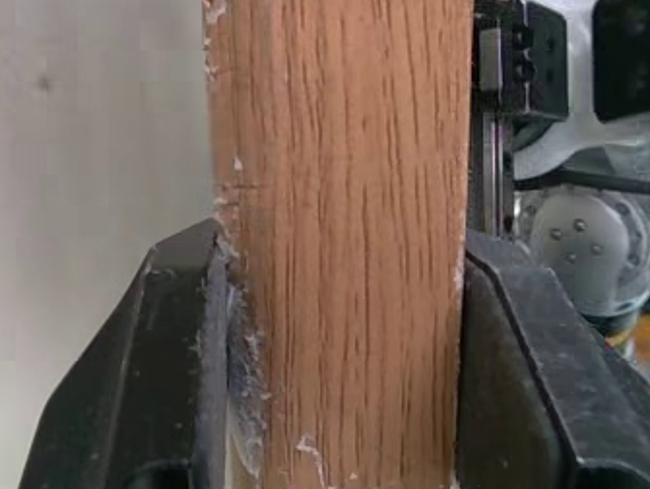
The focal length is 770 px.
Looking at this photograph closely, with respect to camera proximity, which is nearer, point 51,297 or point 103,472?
point 103,472

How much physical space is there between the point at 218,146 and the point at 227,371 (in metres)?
0.026

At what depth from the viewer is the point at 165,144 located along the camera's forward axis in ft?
0.703

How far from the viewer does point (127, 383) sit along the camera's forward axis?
0.067 m

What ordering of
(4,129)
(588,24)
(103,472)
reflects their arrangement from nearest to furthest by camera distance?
(103,472) < (4,129) < (588,24)

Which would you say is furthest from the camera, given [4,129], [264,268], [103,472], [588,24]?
[588,24]

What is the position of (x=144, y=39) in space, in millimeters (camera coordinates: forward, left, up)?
(203, 49, 56)

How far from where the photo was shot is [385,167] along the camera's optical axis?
3.08 inches

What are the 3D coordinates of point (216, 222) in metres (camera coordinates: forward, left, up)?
(0.090, 0.013, 0.003)

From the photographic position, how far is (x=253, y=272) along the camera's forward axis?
0.082 m

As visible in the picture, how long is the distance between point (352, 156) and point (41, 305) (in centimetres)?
10.5

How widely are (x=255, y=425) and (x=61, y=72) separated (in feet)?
0.364

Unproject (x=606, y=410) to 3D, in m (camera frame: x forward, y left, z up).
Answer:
(0.065, -0.023, -0.014)

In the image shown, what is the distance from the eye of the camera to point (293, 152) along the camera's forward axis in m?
0.077

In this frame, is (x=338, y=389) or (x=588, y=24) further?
(x=588, y=24)

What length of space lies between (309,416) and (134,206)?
0.125 metres

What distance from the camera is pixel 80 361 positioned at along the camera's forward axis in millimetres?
70

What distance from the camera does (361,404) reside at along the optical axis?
0.084 meters

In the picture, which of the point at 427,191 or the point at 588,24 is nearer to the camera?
the point at 427,191

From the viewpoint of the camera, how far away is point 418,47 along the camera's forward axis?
7.7 cm

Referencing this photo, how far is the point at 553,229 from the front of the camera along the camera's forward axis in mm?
309

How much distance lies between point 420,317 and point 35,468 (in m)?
0.040

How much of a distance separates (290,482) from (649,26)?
0.175m
